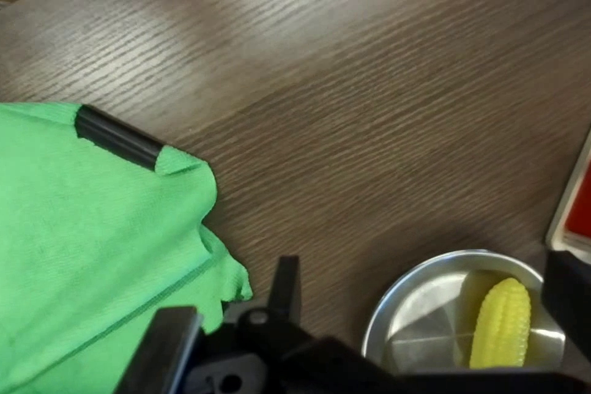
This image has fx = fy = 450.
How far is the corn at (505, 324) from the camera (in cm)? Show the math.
Physical span ≈ 3.6 cm
Edges: (475, 321), (530, 327)
Span in pixels = √((530 − 475)² + (327 − 321)²) = 55 px
Depth = focal length × physical span / span in pixels = 450 × 3.6 / 55 = 29.5 cm
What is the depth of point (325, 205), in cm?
30.0
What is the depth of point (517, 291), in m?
0.30
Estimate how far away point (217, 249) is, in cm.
29.3
